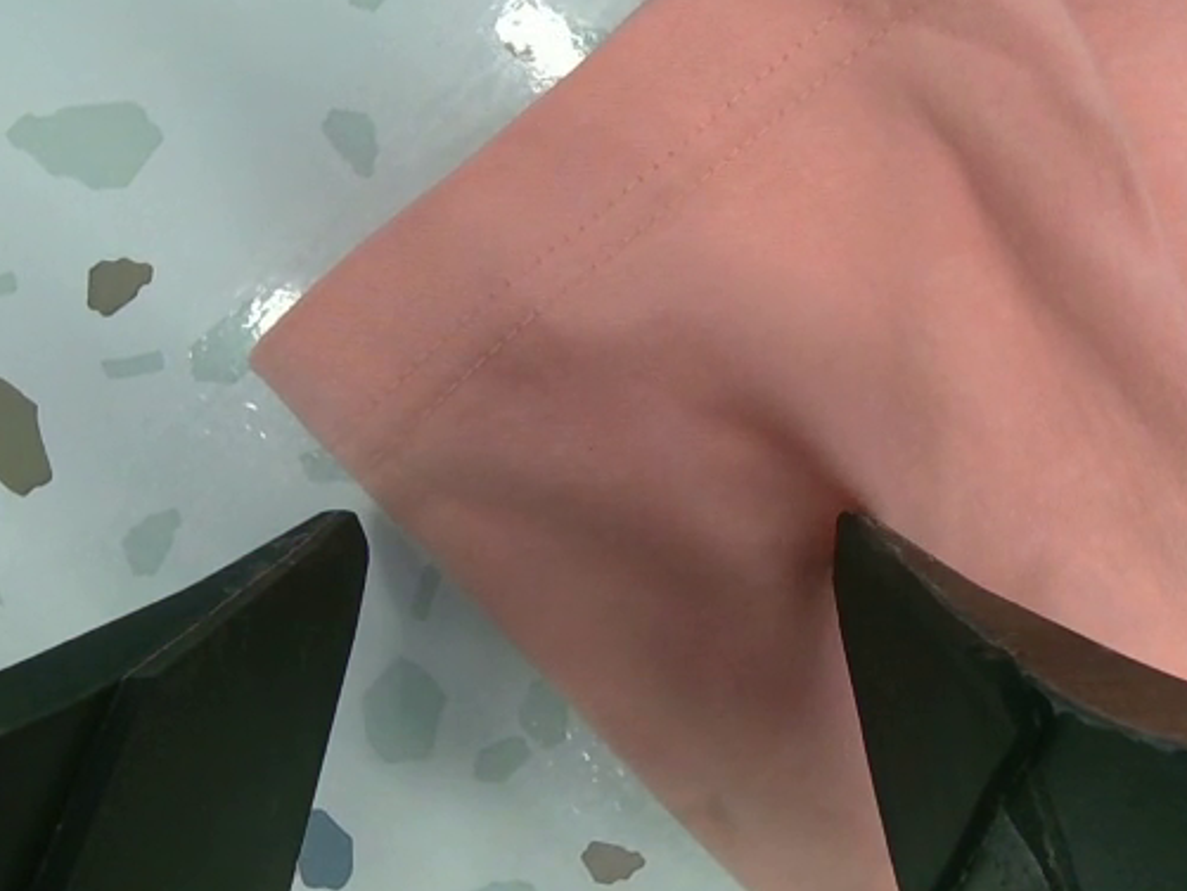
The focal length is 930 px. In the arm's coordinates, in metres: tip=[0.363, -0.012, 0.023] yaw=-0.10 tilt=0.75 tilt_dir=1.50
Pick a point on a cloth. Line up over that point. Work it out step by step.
Cloth: pixel (958, 219)
Going straight down, the gripper lands at: (597, 521)
Offset right in the image ≈ 0.058 m
Offset up in the image ≈ 0.051 m
Image right, in the arm's axes = (cos(yaw), sin(yaw)) = (cos(-0.10), sin(-0.10)) = (0.995, -0.100)
Image up, in the arm's axes = (-sin(yaw), cos(yaw)) = (0.100, 0.995)
Move = offset right × image right + offset up × image up = 0.058 × (0.995, -0.100) + 0.051 × (0.100, 0.995) = (0.063, 0.045) m
Goal = tip + move = (0.363, -0.012) + (0.063, 0.045) = (0.426, 0.033) m
Length of the move = √(0.063² + 0.045²) = 0.077 m
Lined up already (within 0.02 m)? 0.077 ≥ 0.02, so no
